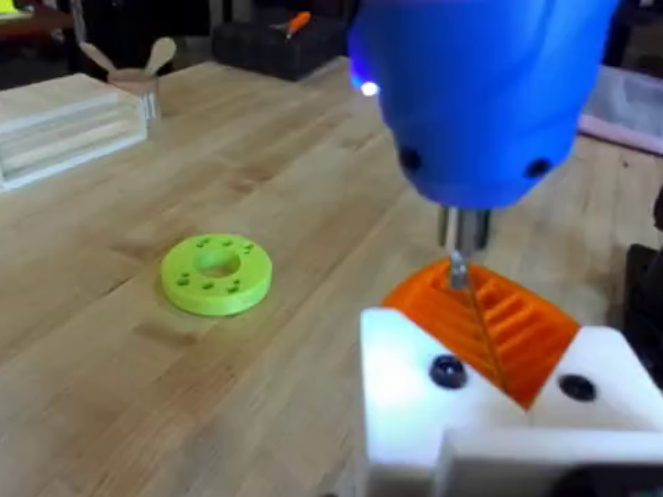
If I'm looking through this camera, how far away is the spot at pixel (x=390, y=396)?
10.8 cm
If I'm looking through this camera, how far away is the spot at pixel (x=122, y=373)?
33.9 cm
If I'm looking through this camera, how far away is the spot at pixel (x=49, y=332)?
36.1 cm
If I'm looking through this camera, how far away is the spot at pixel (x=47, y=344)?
35.2 cm
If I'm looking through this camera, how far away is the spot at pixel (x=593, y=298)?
46.3 cm
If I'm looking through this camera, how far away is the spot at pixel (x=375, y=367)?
11.7 cm
